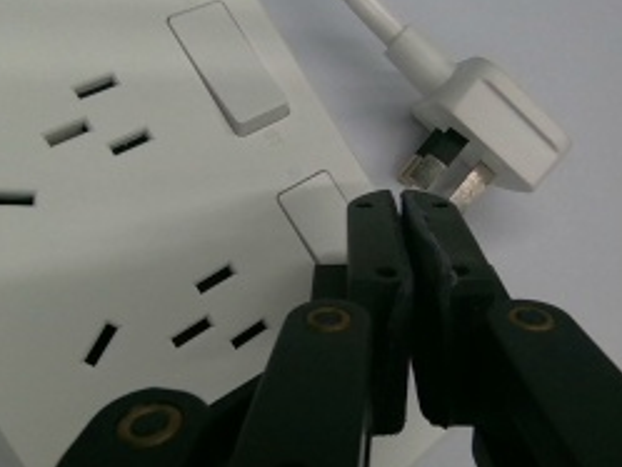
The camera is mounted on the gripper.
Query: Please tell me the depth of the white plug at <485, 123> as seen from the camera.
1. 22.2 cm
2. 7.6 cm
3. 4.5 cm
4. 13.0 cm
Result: 4
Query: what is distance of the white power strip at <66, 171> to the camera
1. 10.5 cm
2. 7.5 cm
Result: 1
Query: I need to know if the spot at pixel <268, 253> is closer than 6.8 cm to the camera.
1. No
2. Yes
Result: 1
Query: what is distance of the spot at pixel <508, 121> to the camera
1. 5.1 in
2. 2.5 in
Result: 1
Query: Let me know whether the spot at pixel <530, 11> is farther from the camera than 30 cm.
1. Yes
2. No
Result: 2
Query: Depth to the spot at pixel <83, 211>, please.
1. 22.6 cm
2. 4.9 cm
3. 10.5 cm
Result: 3
